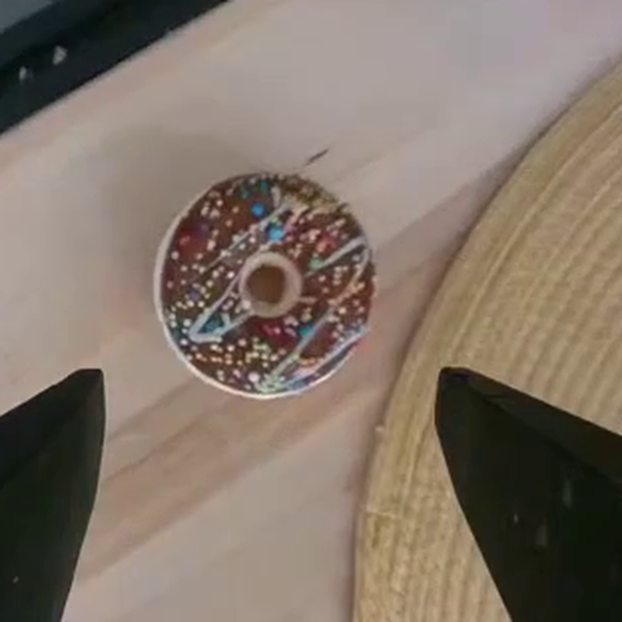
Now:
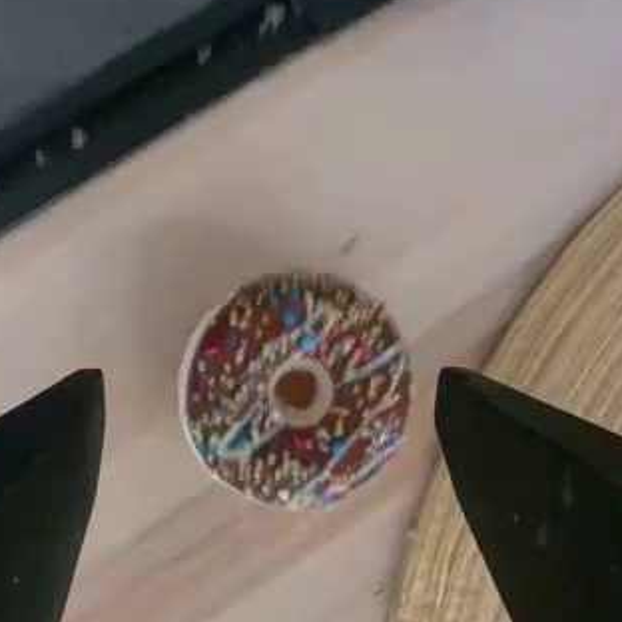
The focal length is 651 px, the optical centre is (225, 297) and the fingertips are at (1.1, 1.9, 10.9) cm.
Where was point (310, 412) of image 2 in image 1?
[280, 305]
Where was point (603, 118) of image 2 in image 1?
[557, 39]
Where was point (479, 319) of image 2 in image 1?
[442, 224]
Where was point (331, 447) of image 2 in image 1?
[299, 331]
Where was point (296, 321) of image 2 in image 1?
[264, 212]
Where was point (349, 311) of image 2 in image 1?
[314, 205]
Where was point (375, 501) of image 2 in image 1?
[345, 398]
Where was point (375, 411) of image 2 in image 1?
[340, 299]
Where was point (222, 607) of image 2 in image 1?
[199, 496]
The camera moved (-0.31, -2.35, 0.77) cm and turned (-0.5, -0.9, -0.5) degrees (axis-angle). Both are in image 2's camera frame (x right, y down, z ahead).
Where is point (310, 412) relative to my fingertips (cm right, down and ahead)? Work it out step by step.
In image 1: (280, 305)
Lens distortion: small
Corrected for the turn = (280, 305) rotated by (0.5, 0.9, 0.5) degrees = (290, 300)
Parallax in y = 300 - 412 = -112 px
Pixels from centre = 300 - 297 = 3 px
Depth = (focal length * move down - pixels from centre * move ahead) / parallax = (651 * (-2.35) - 3 * 0.77) / (-112) = (-1529.85 - 2.31) / (-112) = -1532.16 / (-112) = 13.7 cm
Right of the camera = (x - centre x) * depth / focal length = (310 - 225) * 13.7 / 651 = 1.8 cm
Down from the camera = (y - centre y) * depth / focal length = (412 - 297) * 13.7 / 651 = 2.4 cm
Offset = (right, down, depth) - fingertips = (1.8, 2.4, 13.7) - (1.1, 1.9, 10.9) = (0.7, 0.5, 2.8) cm
Between the fingers? no
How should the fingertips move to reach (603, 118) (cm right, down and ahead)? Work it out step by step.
In image 1: (557, 39)
Lens distortion: small
Corrected for the turn = (557, 39) rotated by (0.5, 0.9, 0.5) degrees = (573, 33)
Parallax in y = 33 - 118 = -85 px
Pixels from centre = 33 - 297 = -264 px
Depth = (focal length * move down - pixels from centre * move ahead) / parallax = (651 * (-2.35) - (-264) * 0.77) / (-85) = (-1529.85 - (-203.28)) / (-85) = -1326.57 / (-85) = 15.6 cm
Right of the camera = (x - centre x) * depth / focal length = (603 - 225) * 15.6 / 651 = 9.1 cm
Down from the camera = (y - centre y) * depth / focal length = (118 - 297) * 15.6 / 651 = -4.3 cm
Offset = (right, down, depth) - fingertips = (9.1, -4.3, 15.6) - (1.1, 1.9, 10.9) = (8.0, -6.2, 4.7) cm
Between the fingers? no
